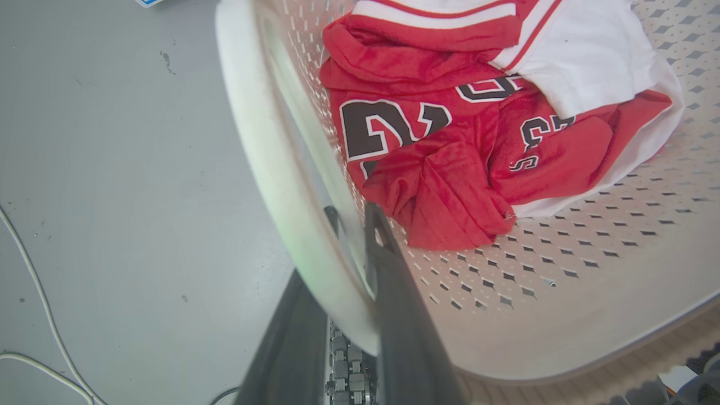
The spot at <55, 255> is how far from the camera? I need it in inches.
Answer:
~18.4 in
How far is the spot at <180, 90> from me, looking through this camera? I need it in inches.
Answer:
~17.7 in
dist the spot at <57, 73> to the spot at <85, 117>? I need it in inches.
Answer:
~3.4 in
Measure how far the spot at <55, 255> and the spot at <170, 193> are from each other. I need it in inches.
Answer:
~9.7 in
Distance of the spot at <85, 117> from camera < 8 in? Return a boolean.
Answer:
false
What's the depth of the spot at <57, 73> in this frame? I need it in inches.
Answer:
~16.8 in
